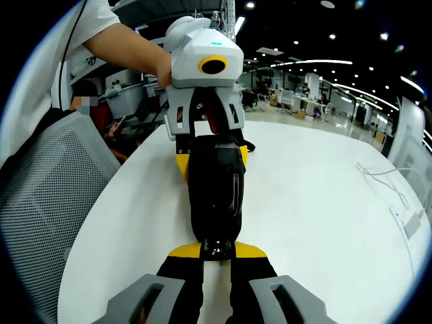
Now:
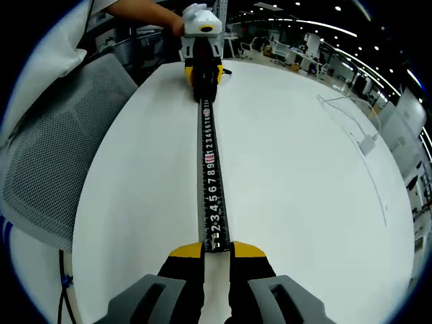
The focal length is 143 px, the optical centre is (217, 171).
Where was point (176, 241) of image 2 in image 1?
out of view
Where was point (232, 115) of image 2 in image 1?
hidden
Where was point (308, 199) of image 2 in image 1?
out of view
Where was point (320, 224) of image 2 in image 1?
out of view
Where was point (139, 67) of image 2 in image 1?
[142, 122]
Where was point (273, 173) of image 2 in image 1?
out of view
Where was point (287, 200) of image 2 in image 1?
out of view
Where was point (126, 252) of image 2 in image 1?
out of view
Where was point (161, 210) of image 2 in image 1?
out of view
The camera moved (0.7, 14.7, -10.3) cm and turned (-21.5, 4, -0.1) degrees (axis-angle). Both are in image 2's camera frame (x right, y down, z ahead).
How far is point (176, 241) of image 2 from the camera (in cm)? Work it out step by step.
In image 1: out of view, so can't triangulate
Depth by eye ≈ 12.4 cm
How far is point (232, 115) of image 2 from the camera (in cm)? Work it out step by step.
In image 1: hidden, so can't triangulate
Depth by eye ≈ 22.5 cm
